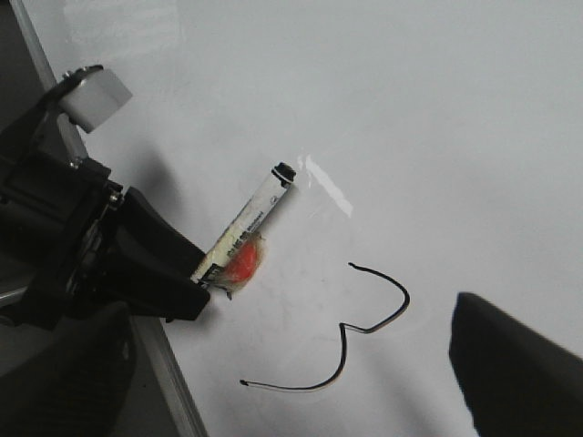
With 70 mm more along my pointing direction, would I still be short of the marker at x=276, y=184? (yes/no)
yes

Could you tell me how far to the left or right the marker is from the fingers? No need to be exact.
10 mm left

